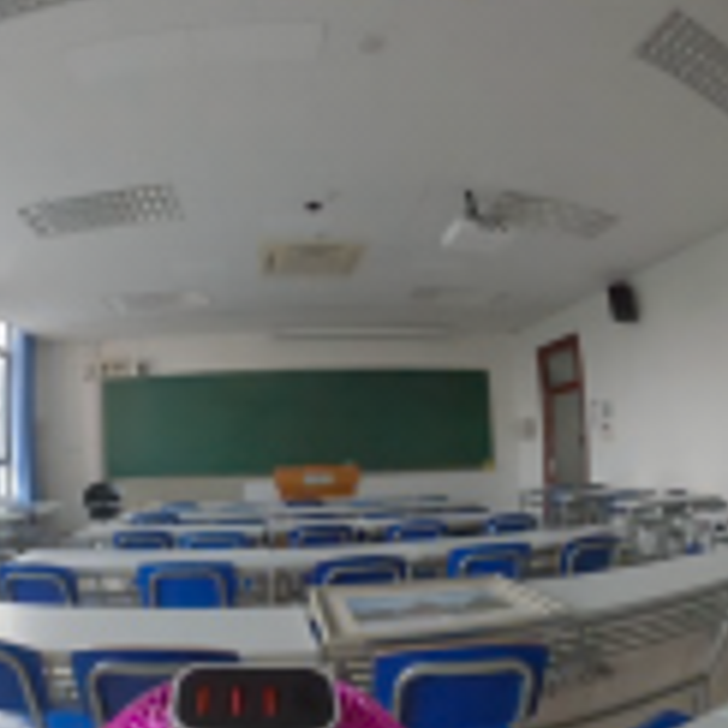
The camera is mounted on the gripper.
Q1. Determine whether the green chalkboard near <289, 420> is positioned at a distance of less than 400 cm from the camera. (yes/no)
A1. no

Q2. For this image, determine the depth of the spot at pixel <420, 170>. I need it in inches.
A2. 132 in or so.

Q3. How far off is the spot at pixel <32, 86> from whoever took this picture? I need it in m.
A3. About 1.89 m.

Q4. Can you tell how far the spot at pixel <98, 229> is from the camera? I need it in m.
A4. 3.66 m or so.

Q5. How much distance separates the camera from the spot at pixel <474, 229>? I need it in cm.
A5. Its depth is about 349 cm.

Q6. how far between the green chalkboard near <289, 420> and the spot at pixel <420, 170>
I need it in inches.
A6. Best guess: 179 in.

